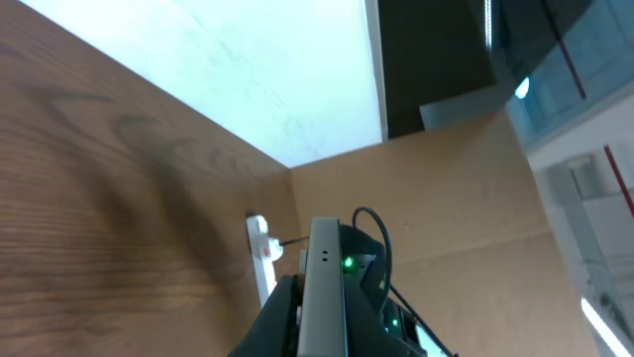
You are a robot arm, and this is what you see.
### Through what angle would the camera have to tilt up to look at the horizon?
approximately 10°

